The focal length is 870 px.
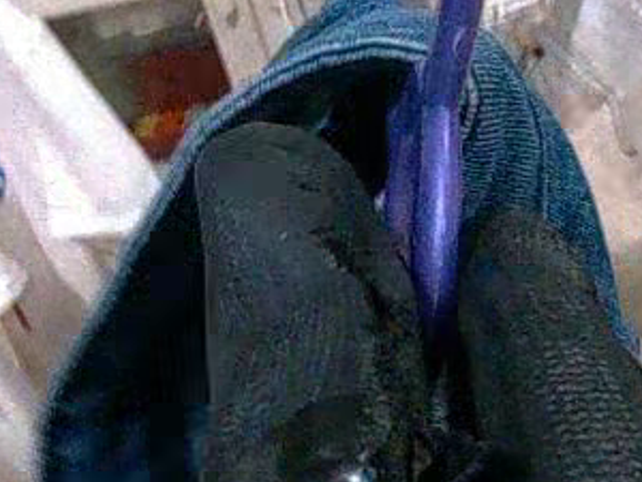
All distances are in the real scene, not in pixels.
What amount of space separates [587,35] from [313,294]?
0.474 m

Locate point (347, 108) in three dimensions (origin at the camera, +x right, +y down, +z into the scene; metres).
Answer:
(0.003, -0.017, 0.108)

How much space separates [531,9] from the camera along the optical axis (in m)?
0.482

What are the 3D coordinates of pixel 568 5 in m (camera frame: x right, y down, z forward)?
(0.143, -0.136, 0.485)

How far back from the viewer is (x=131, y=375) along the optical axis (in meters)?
0.127

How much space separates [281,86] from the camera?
100 mm

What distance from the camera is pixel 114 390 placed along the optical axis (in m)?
0.127

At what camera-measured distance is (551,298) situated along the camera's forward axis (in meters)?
0.071

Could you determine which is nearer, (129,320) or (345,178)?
(345,178)

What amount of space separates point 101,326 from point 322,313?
6.4 cm

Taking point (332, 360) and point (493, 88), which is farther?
point (493, 88)

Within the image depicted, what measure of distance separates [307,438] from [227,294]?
0.016 m

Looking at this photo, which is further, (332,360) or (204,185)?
(204,185)

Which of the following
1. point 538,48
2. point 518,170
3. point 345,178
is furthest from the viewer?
point 538,48

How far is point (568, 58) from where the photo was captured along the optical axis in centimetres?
51.4

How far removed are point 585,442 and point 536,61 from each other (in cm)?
49.7

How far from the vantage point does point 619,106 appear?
0.515 metres

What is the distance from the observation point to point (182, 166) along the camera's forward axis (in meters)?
0.107

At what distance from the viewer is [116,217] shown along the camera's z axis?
20.33 inches

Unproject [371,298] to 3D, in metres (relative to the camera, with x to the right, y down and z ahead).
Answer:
(0.004, 0.004, 0.067)

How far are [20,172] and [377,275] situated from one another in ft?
1.693

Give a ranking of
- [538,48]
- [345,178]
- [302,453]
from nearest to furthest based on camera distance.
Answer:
[302,453] < [345,178] < [538,48]
